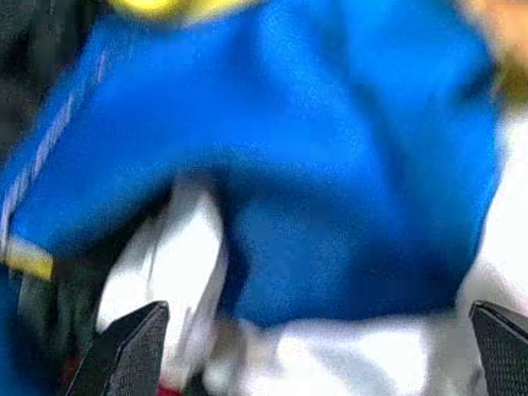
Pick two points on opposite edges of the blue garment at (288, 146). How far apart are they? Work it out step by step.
True size: about 14.3 cm
Endpoints: (4, 169), (494, 131)
Size in the image = sqrt((494 - 4)^2 + (169 - 131)^2) = 491 px
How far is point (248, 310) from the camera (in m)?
0.15
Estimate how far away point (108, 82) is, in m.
0.15
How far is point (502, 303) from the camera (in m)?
0.12
